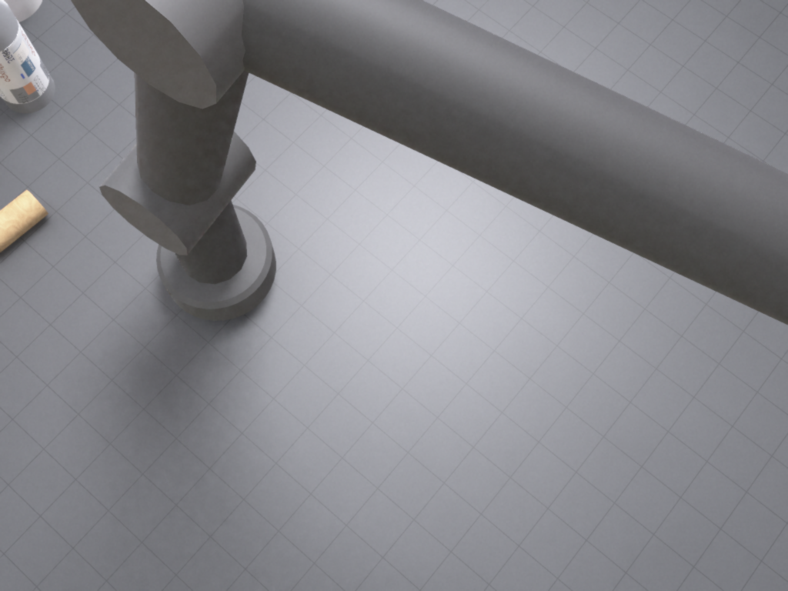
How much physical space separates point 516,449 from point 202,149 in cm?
34.4

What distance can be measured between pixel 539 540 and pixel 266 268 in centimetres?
28.3

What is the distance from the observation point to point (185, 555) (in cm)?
65.4

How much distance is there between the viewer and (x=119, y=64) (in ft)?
2.620

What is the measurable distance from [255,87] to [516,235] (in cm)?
25.9

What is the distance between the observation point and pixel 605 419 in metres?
0.690

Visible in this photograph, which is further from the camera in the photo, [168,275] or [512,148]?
[168,275]

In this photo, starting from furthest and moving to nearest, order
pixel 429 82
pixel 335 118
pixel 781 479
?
pixel 335 118 → pixel 781 479 → pixel 429 82

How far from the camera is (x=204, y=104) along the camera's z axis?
1.148ft

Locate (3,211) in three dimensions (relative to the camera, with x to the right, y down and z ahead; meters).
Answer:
(-0.307, -0.066, 0.721)

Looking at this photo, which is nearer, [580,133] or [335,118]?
[580,133]

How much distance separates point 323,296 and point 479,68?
416 millimetres

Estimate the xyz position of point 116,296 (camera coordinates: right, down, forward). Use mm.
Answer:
(-218, 1, 722)

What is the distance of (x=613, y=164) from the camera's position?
1.070 feet

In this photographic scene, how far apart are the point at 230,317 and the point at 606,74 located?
0.384m

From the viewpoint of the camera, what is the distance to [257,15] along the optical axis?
323mm

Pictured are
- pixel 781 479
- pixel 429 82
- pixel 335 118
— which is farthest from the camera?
pixel 335 118

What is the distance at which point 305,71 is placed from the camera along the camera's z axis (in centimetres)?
33.1

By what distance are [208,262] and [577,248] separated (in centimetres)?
29.3

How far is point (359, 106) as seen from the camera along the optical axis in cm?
33.6

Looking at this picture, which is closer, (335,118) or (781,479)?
(781,479)

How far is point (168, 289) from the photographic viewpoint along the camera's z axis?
2.268ft

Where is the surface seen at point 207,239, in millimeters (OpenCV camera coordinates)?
(-126, -38, 619)
